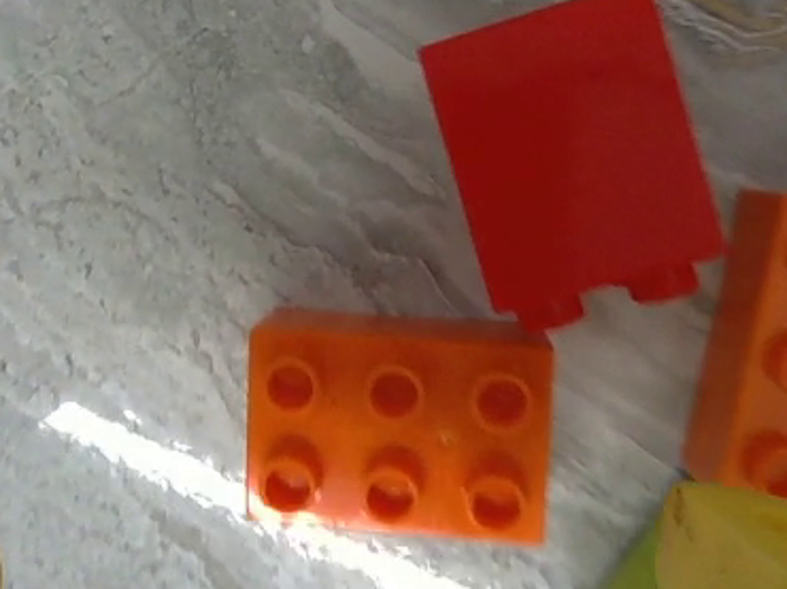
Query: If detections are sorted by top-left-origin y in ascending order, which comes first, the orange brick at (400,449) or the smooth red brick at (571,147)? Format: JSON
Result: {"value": "the smooth red brick"}
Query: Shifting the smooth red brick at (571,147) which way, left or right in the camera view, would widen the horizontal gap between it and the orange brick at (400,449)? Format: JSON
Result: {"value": "right"}
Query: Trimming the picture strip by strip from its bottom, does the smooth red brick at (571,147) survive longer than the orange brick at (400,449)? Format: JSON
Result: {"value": "yes"}
